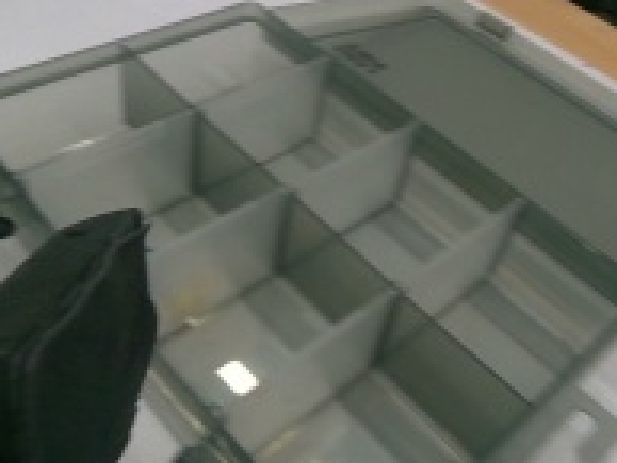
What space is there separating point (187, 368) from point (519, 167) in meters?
0.167

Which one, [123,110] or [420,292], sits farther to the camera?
[123,110]

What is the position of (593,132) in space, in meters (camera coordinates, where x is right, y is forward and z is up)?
(0.136, 0.324, 0.047)

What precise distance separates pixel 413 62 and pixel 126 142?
16.0cm

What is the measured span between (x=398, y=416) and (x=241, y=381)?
0.049 meters

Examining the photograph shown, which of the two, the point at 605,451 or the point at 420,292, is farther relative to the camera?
the point at 420,292

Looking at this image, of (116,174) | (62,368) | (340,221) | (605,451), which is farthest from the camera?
(340,221)

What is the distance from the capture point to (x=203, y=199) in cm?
26.4

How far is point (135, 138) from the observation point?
228 millimetres

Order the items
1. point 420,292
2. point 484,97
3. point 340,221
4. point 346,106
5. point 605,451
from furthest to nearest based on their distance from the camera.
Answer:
1. point 484,97
2. point 346,106
3. point 340,221
4. point 420,292
5. point 605,451

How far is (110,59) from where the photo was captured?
260 millimetres

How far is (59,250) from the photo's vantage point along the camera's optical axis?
0.081 metres

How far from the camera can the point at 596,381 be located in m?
0.233

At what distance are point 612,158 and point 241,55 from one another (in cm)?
17.4

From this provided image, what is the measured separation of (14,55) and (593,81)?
282 millimetres

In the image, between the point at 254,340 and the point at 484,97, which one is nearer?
the point at 254,340

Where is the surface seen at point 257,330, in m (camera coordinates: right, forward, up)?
(-0.016, 0.229, -0.032)

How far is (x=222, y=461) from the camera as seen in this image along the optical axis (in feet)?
0.518

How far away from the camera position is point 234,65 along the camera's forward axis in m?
0.306

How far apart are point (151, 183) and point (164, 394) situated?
0.095m

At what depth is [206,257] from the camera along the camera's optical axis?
20.8 cm

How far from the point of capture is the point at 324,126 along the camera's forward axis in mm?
294

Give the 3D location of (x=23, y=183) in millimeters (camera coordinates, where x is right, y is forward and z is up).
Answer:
(-83, 206, 14)
